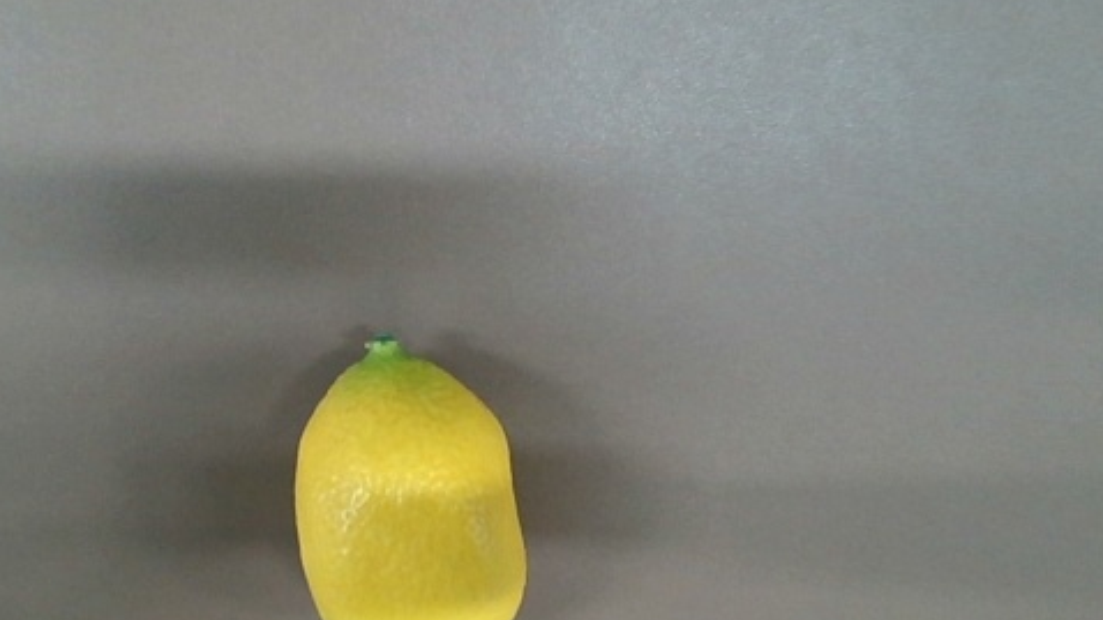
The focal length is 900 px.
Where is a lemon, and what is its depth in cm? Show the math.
Position in the image: (402, 492)
Edges: (298, 523), (512, 489)
Size in the image = √((512 − 298)² + (523 − 489)²) = 217 px
Actual size ≈ 5.7 cm
Depth = focal length × actual size ÷ size in the image = 900 × 5.7 ÷ 217 = 23.6 cm
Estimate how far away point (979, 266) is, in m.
0.25
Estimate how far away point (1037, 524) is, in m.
0.27
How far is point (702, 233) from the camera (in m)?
0.26
